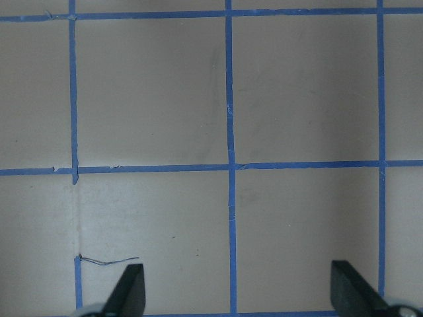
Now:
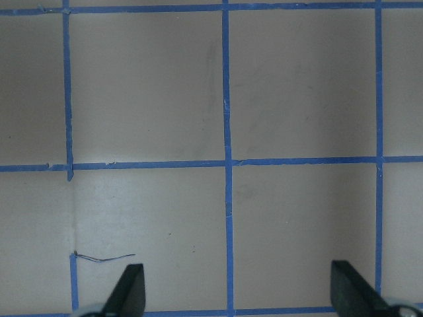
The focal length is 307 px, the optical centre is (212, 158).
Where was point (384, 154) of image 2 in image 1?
[386, 158]
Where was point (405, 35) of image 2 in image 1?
[407, 41]
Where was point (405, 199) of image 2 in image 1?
[408, 202]
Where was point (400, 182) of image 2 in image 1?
[402, 186]
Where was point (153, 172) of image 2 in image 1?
[157, 176]
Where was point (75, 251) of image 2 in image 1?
[79, 254]
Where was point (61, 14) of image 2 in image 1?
[67, 20]
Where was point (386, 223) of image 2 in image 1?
[389, 227]
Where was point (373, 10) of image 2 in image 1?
[375, 15]
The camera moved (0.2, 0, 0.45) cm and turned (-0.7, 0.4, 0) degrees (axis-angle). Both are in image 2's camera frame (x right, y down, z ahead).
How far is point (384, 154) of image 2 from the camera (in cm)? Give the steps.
Match in image 1: (386, 158)
Lens distortion: small
Corrected for the turn = (386, 158) rotated by (0.7, -0.4, 0) degrees = (383, 154)
Parallax in x = 383 - 384 = -1 px, too small to triangulate
Depth ~ 48.6 cm
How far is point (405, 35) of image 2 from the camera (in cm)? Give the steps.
Match in image 1: (407, 41)
Lens distortion: small
Corrected for the turn = (407, 41) rotated by (0.7, -0.4, 0) degrees = (405, 37)
Parallax in y = 37 - 35 = 2 px, too small to triangulate
Depth ~ 47.8 cm
